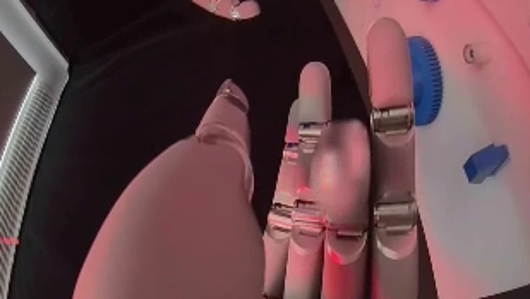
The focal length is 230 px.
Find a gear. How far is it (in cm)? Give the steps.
Pixel: (424, 81)
Endpoints: (423, 37), (431, 123)
Apparent size = √((431 - 423)² + (123 - 37)²) = 86 px
Actual size ≈ 5.7 cm
Distance = focal length × actual size / apparent size = 230 × 5.7 / 86 = 15.2 cm
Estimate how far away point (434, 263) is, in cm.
17.2
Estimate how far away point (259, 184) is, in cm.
64.7
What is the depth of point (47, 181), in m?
1.001
